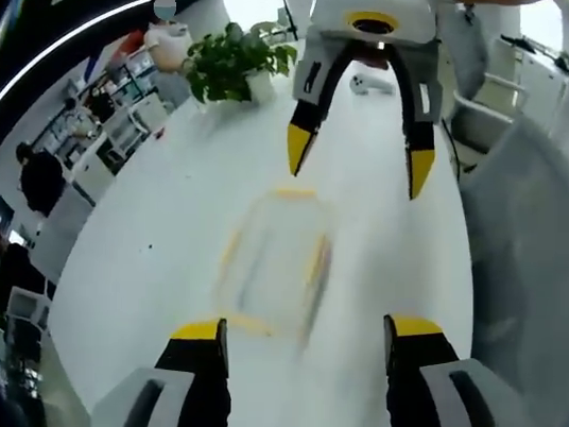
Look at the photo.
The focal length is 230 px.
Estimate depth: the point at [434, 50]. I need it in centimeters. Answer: about 9.8 centimeters
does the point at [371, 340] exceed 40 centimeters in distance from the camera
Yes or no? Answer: no
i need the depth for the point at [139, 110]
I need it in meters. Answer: about 2.261 meters
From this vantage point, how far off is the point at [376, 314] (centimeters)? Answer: about 23.6 centimeters
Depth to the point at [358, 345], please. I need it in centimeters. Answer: about 22.0 centimeters
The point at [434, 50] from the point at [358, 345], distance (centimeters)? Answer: about 29.6 centimeters
